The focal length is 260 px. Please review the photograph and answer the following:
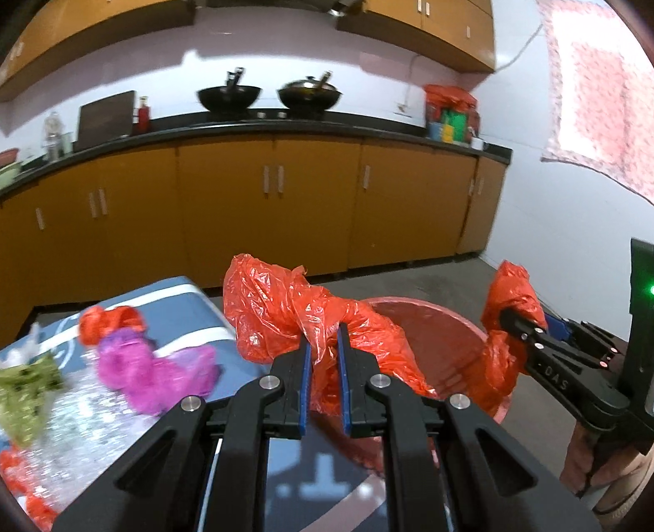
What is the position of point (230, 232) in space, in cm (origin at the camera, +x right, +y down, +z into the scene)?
(-40.0, -13.9, 100.5)

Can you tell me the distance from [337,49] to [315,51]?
0.476 ft

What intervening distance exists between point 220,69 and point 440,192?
4.665 feet

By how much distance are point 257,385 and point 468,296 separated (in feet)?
4.819

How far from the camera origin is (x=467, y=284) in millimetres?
1400

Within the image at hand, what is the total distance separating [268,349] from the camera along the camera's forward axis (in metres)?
0.123

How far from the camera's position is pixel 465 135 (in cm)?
146.9

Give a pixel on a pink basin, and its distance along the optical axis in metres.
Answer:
(448, 330), 0.383 metres

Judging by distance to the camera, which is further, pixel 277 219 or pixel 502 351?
pixel 277 219

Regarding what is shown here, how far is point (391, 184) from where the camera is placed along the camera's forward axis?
1.152 m

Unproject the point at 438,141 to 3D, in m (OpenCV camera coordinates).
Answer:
(0.559, -0.625, 1.102)

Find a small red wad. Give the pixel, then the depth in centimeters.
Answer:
(112, 324), 20.6 centimeters

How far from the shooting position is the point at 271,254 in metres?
1.126

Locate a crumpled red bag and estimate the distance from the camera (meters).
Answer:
(281,313), 0.124 meters

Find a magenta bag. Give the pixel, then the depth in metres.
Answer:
(156, 372), 0.189 metres

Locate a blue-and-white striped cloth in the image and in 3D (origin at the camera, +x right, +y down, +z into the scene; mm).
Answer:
[189,305], at (-208, 59, 347)

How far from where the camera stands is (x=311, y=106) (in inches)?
41.58

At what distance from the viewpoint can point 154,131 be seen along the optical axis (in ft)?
3.478

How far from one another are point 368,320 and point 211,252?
1030mm

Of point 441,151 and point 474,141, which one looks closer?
point 441,151

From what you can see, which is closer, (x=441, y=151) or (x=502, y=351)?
(x=502, y=351)

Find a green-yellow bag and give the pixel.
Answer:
(22, 393)

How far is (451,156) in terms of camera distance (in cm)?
117.4
